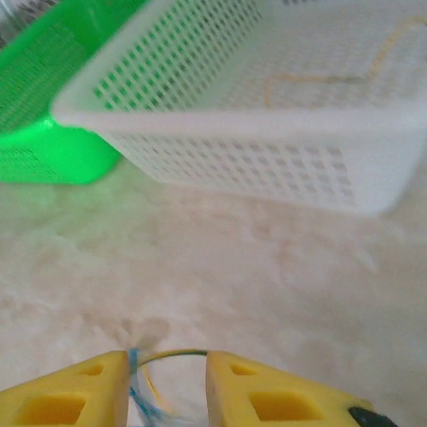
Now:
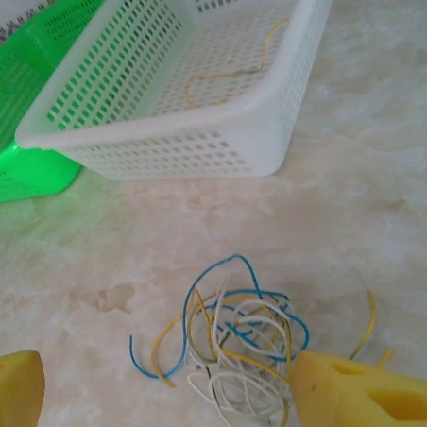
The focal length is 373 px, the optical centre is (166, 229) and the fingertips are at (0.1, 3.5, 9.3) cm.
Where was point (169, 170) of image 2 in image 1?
[238, 184]
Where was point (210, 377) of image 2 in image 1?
out of view
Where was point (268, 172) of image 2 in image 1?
[372, 211]
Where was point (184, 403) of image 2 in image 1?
out of view
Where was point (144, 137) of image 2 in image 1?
[227, 137]
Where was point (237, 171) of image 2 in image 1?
[333, 202]
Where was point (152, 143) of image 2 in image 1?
[233, 146]
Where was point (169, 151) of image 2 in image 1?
[252, 161]
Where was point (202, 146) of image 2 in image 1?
[304, 164]
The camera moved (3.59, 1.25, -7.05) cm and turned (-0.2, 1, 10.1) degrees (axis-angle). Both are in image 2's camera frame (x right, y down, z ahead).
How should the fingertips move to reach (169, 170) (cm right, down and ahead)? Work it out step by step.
Match in image 1: (238, 184)
Lens distortion: small
With the camera's turn undone = (238, 184) rotated by (0.2, -1, -10.1) degrees = (222, 171)
Parallax in x = 222 - 169 = 53 px
Pixels from centre = 222 - 166 = 56 px
Depth = (focal length * move right - pixels from centre * move ahead) / parallax = (373 * 3.59 - 56 * (-7.05)) / 53 = (1339.07 - (-394.8)) / 53 = 1733.87 / 53 = 32.7 cm
Right of the camera = (x - centre x) * depth / focal length = (169 - 166) * 32.7 / 373 = 0.3 cm
Down from the camera = (y - centre y) * depth / focal length = (170 - 229) * 32.7 / 373 = -5.2 cm
Offset = (right, down, depth) - fingertips = (0.3, -5.2, 32.7) - (0.1, 3.5, 9.3) = (0.2, -8.7, 23.4) cm
Between the fingers? no
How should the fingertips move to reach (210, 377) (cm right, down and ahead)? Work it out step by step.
Match in image 1: out of view, so can't triangulate
Depth ~ 22.3 cm
Right of the camera = (x - centre x) * depth / focal length = (210 - 166) * 22.3 / 373 = 2.6 cm
Down from the camera = (y - centre y) * depth / focal length = (377 - 229) * 22.3 / 373 = 8.8 cm
Offset = (right, down, depth) - fingertips = (2.6, 8.8, 22.3) - (0.1, 3.5, 9.3) = (2.5, 5.3, 13.0) cm
Between the fingers? no
